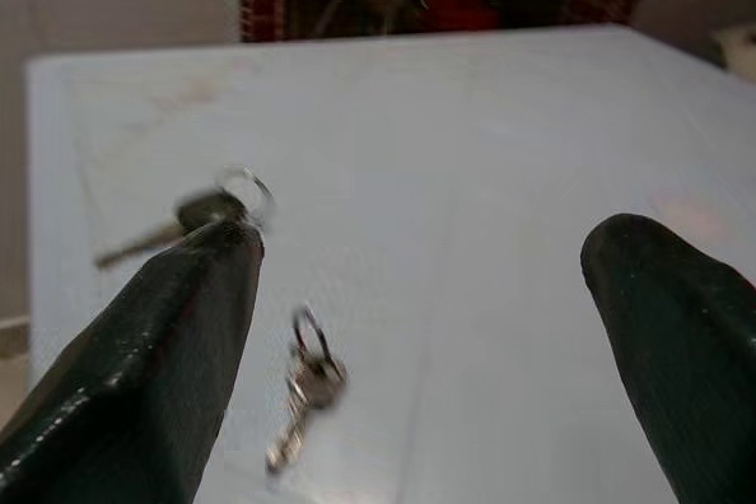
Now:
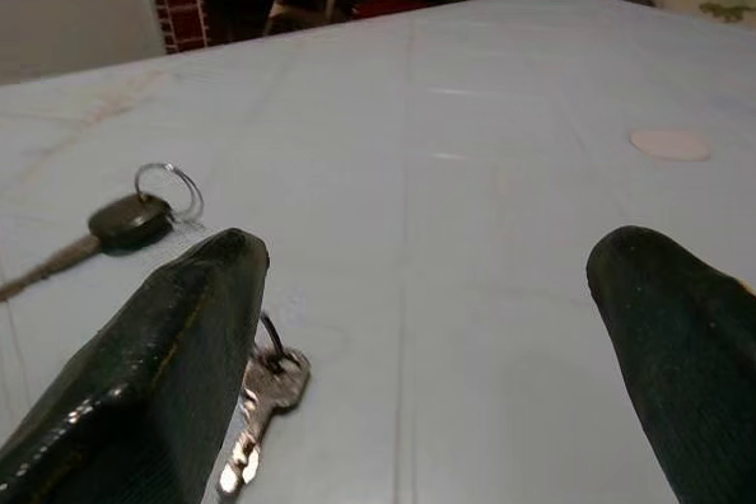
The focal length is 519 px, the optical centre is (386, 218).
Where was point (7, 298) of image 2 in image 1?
[108, 265]
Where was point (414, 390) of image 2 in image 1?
[426, 411]
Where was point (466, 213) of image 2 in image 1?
[495, 258]
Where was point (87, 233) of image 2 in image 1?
[171, 217]
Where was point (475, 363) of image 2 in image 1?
[479, 398]
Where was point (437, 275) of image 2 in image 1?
[460, 313]
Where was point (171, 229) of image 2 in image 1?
hidden
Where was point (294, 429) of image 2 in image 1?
[327, 424]
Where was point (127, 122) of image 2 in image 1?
[210, 111]
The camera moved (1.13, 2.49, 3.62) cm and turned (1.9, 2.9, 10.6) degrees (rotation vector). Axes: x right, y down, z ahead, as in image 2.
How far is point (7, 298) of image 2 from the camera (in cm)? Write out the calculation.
Match in image 1: (108, 265)
Lens distortion: small
With the camera's turn undone = (108, 265) rotated by (-1.9, -2.9, -10.6) degrees = (87, 339)
Shift in x = 87 - 7 = 80 px
Pixels from centre = 87 - 386 = -299 px
Depth = (focal length * move right - pixels from centre * move ahead) / shift = (519 * 1.13 - (-299) * 3.62) / 80 = (586.47 - (-1082.38)) / 80 = 1668.85 / 80 = 20.9 cm
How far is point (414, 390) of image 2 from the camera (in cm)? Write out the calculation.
Match in image 1: (426, 411)
Lens distortion: small
With the camera's turn undone = (426, 411) rotated by (-1.9, -2.9, -10.6) degrees = (437, 421)
Shift in y = 421 - 390 = 31 px
Pixels from centre = 421 - 218 = 203 px
Depth = (focal length * move down - pixels from centre * move ahead) / shift = (519 * 2.49 - 203 * 3.62) / 31 = (1292.31 - 734.86) / 31 = 557.45 / 31 = 18.0 cm
